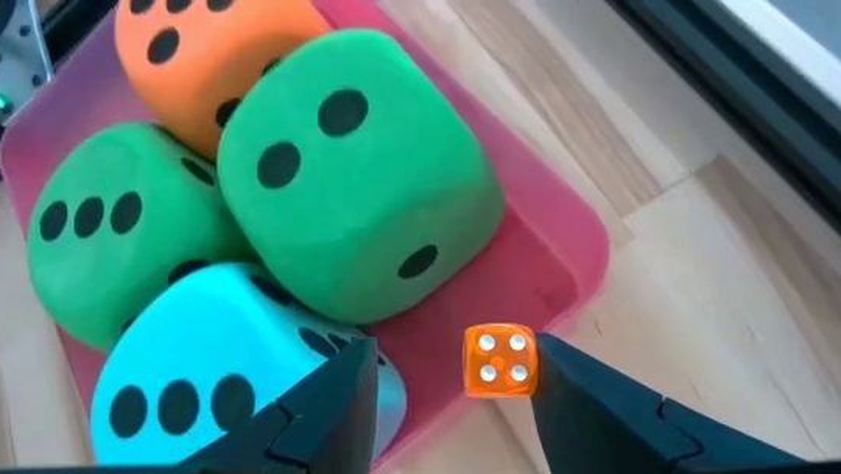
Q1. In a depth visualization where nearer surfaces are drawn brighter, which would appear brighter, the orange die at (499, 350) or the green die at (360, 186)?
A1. The orange die.

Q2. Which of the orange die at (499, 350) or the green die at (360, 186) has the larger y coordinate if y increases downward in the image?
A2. The orange die.

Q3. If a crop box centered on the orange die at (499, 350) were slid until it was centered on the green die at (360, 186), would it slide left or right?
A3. Left.

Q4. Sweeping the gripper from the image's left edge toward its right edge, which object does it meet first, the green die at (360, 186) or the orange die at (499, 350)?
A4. The green die.

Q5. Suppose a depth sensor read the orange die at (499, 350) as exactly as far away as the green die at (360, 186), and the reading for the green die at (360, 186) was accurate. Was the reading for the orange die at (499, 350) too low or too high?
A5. Too high.

